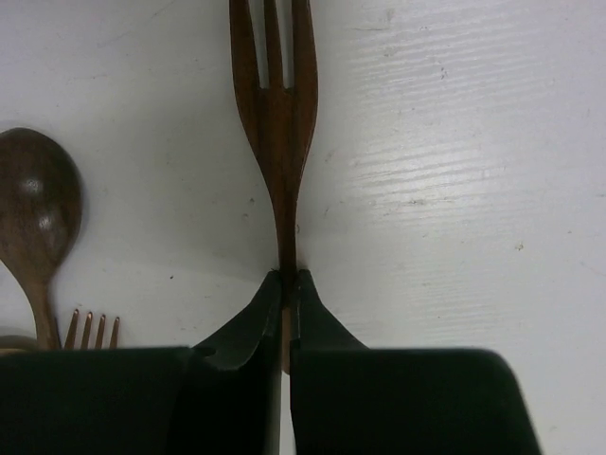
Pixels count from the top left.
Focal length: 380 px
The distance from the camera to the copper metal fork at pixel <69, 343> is 7 inches.
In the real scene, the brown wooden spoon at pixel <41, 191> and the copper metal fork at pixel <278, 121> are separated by 3 inches, point to point.
